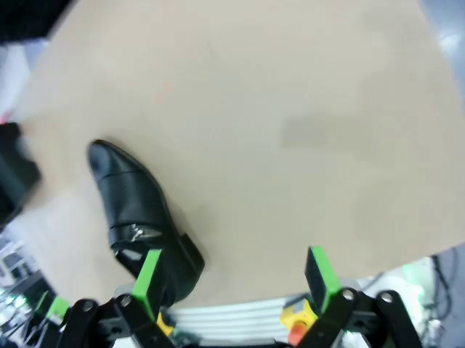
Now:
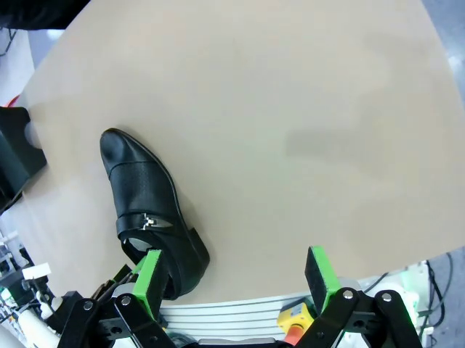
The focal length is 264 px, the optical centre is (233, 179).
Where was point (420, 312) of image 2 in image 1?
[425, 306]
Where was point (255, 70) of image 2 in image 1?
[232, 70]
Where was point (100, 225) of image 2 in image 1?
[98, 233]
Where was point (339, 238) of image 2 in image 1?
[333, 239]
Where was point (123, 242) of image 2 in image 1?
[115, 253]
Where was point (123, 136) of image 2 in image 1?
[108, 147]
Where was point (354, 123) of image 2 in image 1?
[341, 119]
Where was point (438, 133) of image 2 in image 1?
[433, 124]
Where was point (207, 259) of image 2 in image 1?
[201, 264]
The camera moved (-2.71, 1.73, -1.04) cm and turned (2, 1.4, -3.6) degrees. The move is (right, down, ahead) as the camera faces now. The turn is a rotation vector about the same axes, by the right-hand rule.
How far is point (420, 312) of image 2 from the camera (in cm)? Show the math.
Same point in image 1: (425, 306)
Lens distortion: too large to triangulate
Estimated depth ≈ 40.3 cm
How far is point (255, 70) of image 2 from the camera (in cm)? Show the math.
Same point in image 1: (232, 70)
Lens distortion: too large to triangulate
Estimated depth ≈ 30.0 cm
